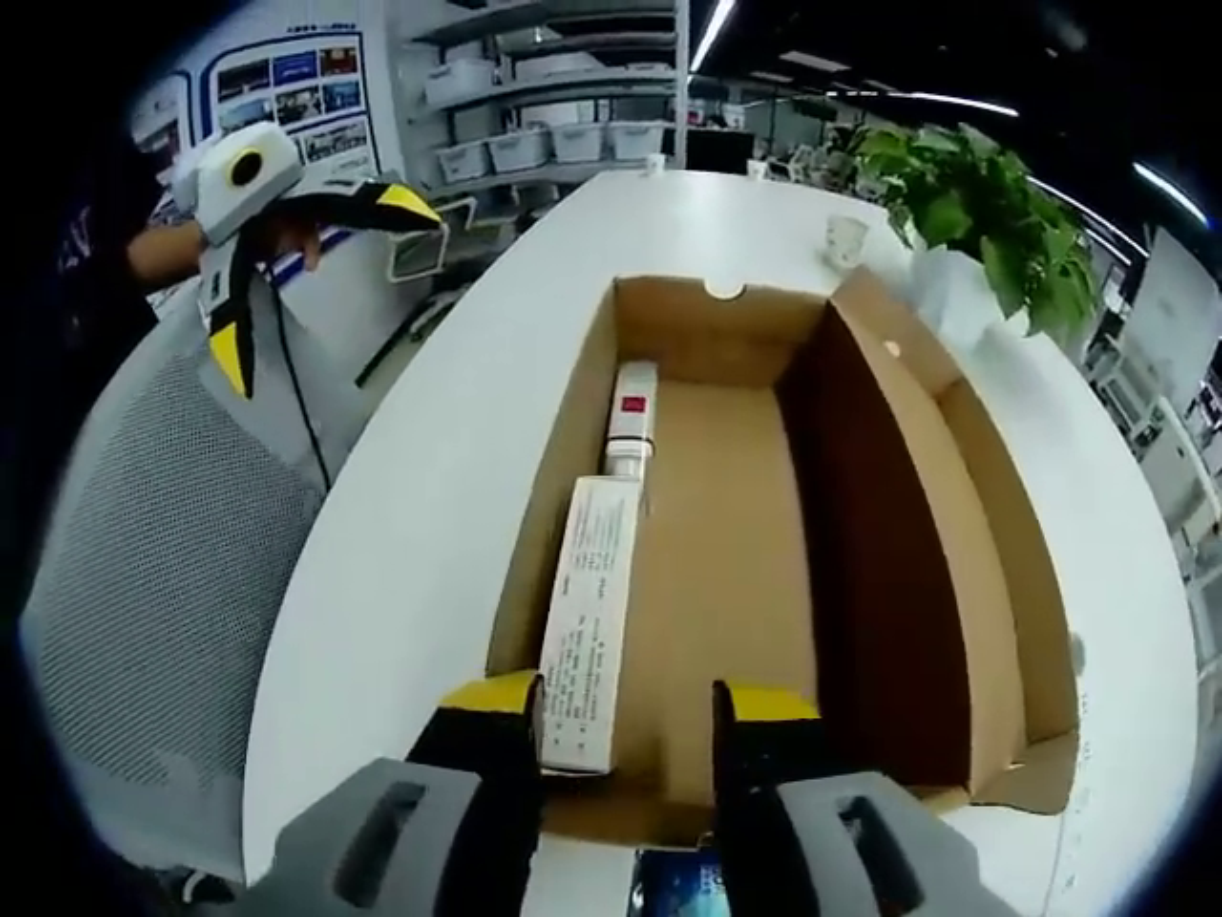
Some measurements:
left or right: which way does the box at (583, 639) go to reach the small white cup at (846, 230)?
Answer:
right
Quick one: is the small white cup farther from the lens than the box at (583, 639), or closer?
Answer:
farther
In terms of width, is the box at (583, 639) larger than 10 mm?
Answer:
yep
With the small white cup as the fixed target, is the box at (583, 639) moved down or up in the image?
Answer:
up
